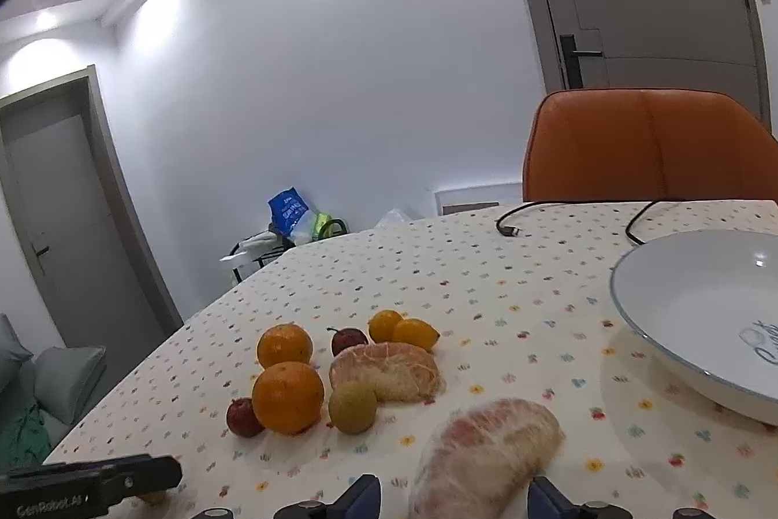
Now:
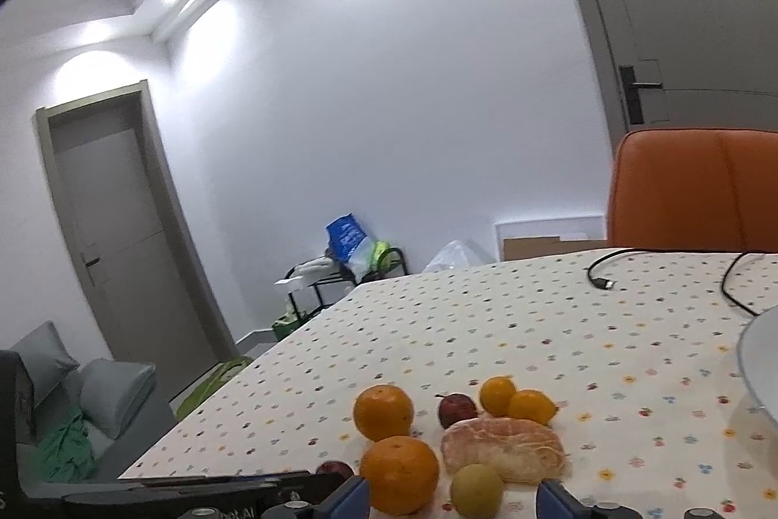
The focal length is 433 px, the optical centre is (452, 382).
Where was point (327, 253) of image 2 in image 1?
[270, 227]
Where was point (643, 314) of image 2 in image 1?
[542, 255]
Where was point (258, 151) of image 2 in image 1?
[202, 129]
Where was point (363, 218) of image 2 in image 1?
[305, 191]
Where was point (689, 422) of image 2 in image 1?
[568, 343]
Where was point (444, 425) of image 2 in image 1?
[335, 355]
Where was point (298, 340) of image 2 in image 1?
[226, 301]
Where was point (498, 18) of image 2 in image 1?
out of view
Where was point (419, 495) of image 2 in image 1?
[300, 409]
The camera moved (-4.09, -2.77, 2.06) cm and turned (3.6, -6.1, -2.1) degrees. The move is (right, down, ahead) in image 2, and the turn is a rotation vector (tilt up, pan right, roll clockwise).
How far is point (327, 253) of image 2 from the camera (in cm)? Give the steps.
Same point in image 1: (270, 227)
Lens distortion: too large to triangulate
Estimated depth ≈ 199.9 cm
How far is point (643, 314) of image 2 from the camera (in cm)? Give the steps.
Same point in image 1: (542, 255)
Lens distortion: too large to triangulate
Estimated depth ≈ 34.5 cm
